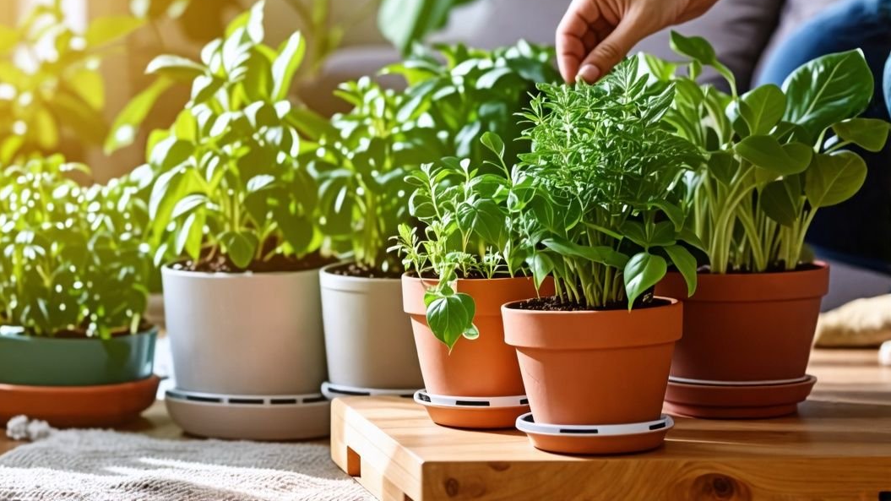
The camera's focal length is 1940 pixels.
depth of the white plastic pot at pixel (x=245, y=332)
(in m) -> 1.90
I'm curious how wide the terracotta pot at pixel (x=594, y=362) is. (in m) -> 0.12
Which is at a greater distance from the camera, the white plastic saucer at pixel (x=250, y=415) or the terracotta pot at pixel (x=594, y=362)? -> white plastic saucer
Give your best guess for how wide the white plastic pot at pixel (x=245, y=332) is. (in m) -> 0.16
